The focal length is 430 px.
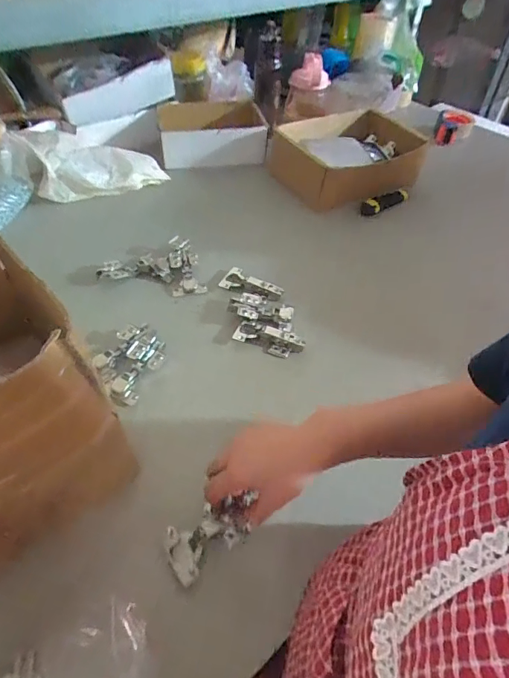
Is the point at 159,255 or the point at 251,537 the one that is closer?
the point at 251,537

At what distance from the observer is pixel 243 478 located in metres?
0.44

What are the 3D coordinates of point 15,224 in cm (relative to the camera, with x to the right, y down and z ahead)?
(-49.7, -23.9, 90.0)

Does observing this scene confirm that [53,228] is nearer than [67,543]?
No

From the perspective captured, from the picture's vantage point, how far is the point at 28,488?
38.3 cm

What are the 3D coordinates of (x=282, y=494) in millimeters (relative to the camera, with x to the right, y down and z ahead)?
(28, 156, 435)

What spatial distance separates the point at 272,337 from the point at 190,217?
1.361ft

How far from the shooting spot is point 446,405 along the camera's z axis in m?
0.42

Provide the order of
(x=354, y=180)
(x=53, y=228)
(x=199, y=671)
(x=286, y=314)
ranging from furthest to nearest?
(x=354, y=180), (x=53, y=228), (x=286, y=314), (x=199, y=671)

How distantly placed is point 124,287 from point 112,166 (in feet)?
1.29

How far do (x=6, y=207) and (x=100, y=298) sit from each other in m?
0.35

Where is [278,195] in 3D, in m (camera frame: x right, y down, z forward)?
(0.060, -0.356, 1.077)

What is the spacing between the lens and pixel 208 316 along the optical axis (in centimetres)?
72.3

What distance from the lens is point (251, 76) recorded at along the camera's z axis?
1.35 metres

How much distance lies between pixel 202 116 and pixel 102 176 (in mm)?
331

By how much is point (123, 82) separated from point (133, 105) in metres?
0.07

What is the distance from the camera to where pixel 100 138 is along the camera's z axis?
1093 mm

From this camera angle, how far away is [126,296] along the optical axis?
73.0 cm

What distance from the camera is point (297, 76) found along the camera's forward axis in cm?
115.6

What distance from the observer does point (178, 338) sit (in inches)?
26.93

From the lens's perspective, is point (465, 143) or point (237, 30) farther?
point (237, 30)

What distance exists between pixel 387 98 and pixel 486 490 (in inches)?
56.17

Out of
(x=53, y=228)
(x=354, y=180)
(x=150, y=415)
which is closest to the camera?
(x=150, y=415)
